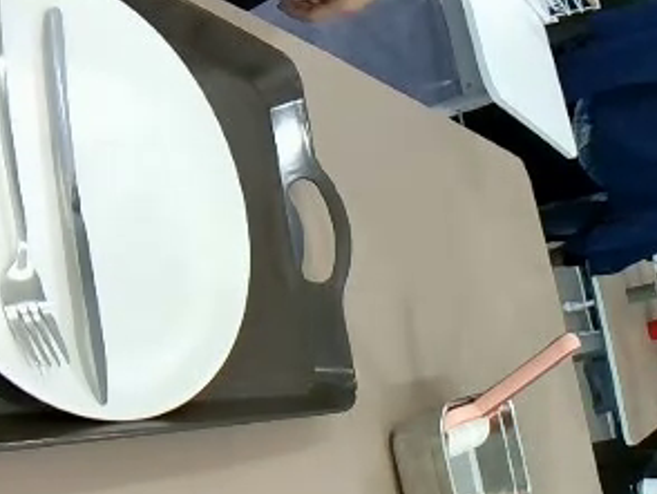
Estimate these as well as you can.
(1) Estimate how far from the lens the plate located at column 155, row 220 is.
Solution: 483 mm.
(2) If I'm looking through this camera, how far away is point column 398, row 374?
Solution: 716 mm.
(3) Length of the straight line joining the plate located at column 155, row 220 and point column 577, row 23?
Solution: 1715 mm.
